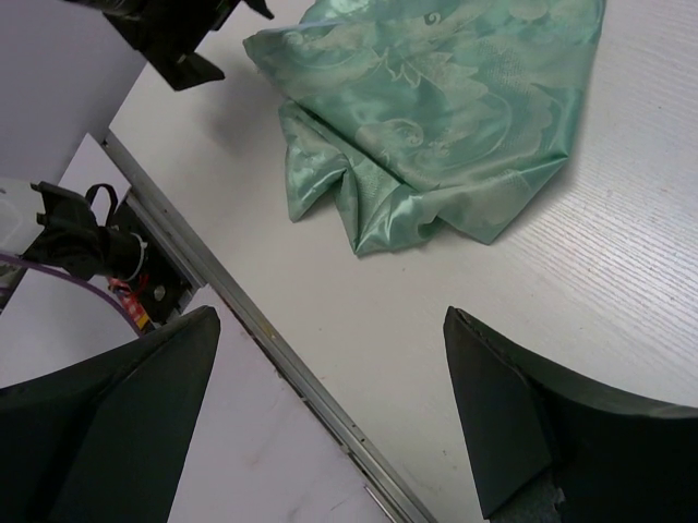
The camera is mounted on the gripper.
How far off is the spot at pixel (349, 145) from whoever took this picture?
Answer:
It's about 43.8 centimeters away.
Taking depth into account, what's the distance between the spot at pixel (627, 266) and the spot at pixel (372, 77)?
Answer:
About 29.9 centimeters, straight-line.
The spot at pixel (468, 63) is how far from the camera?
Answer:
Somewhere near 39.2 centimeters.
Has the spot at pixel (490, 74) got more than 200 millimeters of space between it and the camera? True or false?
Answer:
True.
